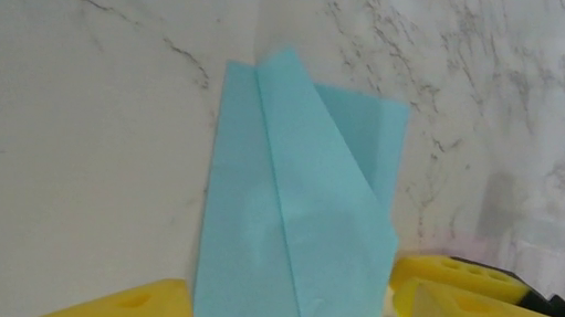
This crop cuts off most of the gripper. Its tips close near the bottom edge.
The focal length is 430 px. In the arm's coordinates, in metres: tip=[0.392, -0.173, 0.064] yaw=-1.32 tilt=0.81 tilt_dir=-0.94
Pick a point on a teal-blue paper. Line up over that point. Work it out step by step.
Teal-blue paper: pixel (297, 245)
Where the gripper would land: (184, 235)
Error right in the picture ≈ 0.046 m
Error up in the picture ≈ -0.016 m
Picture right, in the arm's axes = (cos(yaw), sin(yaw)) = (cos(-1.32), sin(-1.32)) = (0.248, -0.969)
Picture up, in the arm's axes = (-sin(yaw), cos(yaw)) = (0.969, 0.248)
Move = error right * picture right + error up * picture up = 0.046 * (0.248, -0.969) + (-0.016) * (0.969, 0.248) = (-0.004, -0.049) m
Goal = tip + move = (0.392, -0.173) + (-0.004, -0.049) = (0.388, -0.222) m
Distance to move = sqrt((-0.004)^2 + (-0.049)^2) = 0.049 m
Lined up before moving (within 0.02 m)? 0.049 >= 0.02, so no
